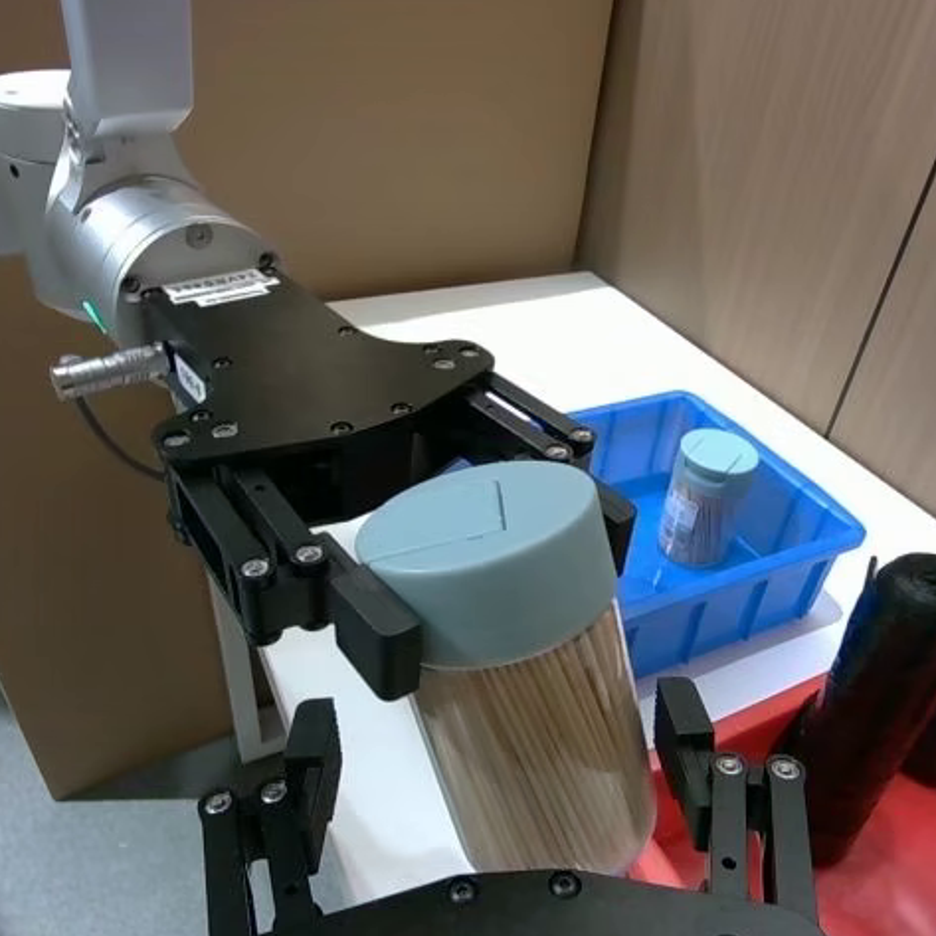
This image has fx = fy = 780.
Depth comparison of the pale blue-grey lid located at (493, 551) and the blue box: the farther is the blue box.
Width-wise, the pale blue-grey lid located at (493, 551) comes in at 4cm.
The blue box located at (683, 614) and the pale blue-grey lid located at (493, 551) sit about 32cm from each other.
